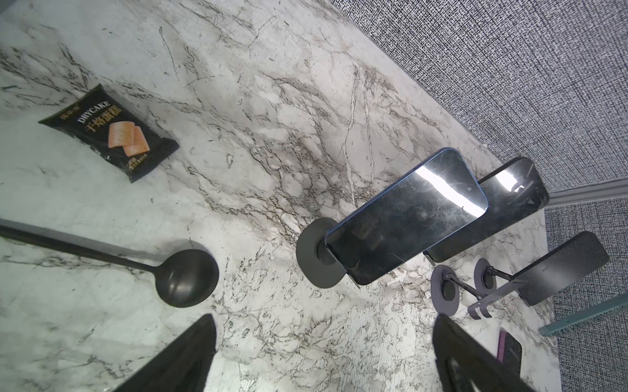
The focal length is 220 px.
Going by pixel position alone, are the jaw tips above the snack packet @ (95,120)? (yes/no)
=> no
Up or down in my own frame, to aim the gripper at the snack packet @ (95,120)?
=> up
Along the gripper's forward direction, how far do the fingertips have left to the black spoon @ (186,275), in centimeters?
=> 8.3 cm
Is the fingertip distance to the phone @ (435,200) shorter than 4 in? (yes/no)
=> no
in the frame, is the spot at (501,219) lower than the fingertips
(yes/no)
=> no
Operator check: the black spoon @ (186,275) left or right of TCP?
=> left
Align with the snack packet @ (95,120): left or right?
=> left
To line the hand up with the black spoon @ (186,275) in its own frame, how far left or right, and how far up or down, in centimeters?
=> left by 11.9 cm, then down by 5.6 cm
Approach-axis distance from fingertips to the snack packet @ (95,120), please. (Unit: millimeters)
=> 129 mm
